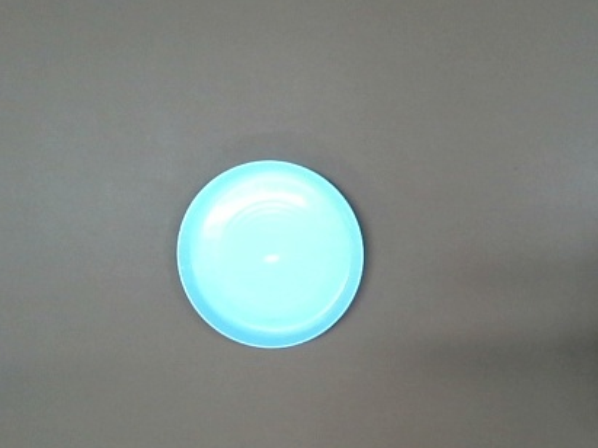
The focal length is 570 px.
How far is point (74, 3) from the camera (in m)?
0.56
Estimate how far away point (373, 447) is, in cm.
59.4
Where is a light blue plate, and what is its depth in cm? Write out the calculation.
Location: (269, 239)
Edge pixels: (270, 160), (270, 346)
Size in the image = 346 - 160 = 186 px
Actual size ≈ 18.6 cm
Depth = focal length · actual size / size in the image = 570 · 18.6 / 186 = 57.0 cm
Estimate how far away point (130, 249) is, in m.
0.58
